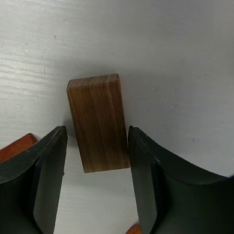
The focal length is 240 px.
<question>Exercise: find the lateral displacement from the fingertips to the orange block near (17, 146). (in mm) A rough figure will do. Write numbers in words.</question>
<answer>Left fifty-two millimetres.</answer>
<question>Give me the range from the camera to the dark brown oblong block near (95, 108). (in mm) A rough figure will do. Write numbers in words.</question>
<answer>One hundred thirty-one millimetres.</answer>
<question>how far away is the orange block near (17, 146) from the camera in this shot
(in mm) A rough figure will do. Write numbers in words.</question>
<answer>One hundred fifty-five millimetres.</answer>
